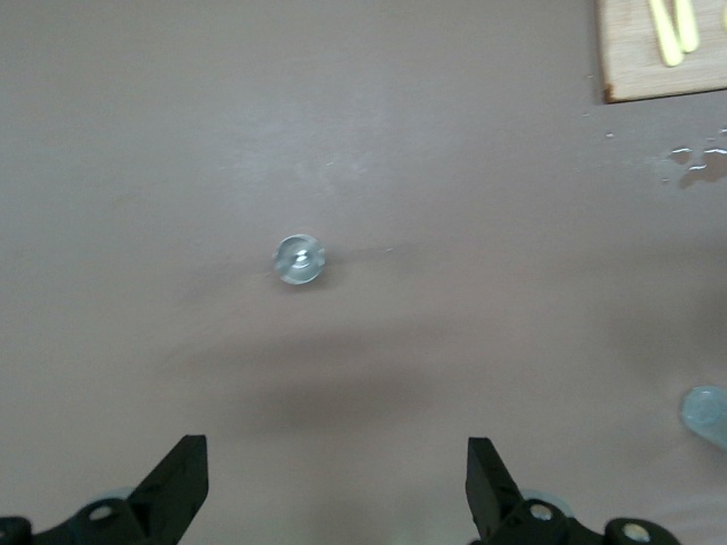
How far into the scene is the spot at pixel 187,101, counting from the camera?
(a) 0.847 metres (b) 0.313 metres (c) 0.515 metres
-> c
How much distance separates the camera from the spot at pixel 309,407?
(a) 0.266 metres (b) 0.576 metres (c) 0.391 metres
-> b
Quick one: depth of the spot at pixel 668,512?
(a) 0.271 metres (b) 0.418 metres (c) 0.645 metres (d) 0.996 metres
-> c
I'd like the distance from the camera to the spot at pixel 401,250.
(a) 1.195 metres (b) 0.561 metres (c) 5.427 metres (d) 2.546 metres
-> b
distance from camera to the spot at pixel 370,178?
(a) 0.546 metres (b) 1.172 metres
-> a
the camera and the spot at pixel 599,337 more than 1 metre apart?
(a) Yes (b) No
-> b
